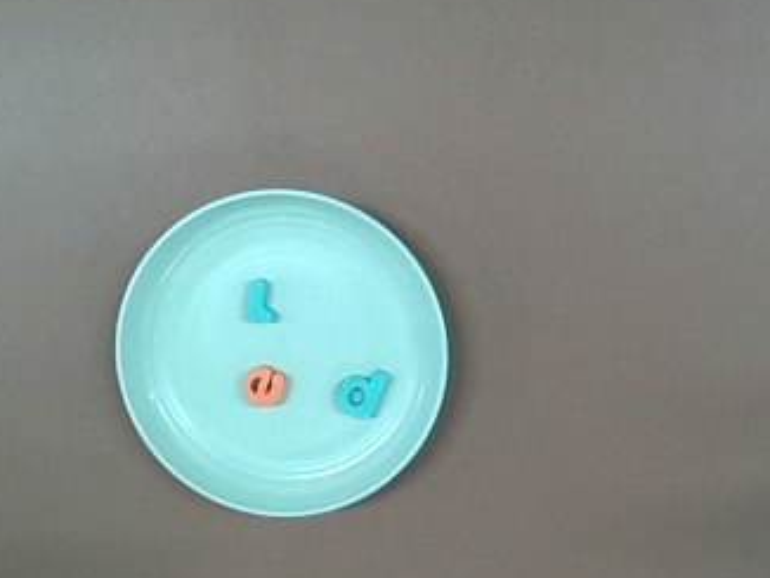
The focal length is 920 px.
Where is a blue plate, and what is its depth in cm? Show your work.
Location: (286, 281)
Endpoints: (116, 353), (447, 353)
Size in the image = 447 − 116 = 331 px
Real size ≈ 19.9 cm
Distance from the camera = focal length × real size / size in the image = 920 × 19.9 / 331 = 55.3 cm
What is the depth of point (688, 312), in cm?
56.2
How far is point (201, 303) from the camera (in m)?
0.56
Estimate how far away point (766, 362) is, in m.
0.56
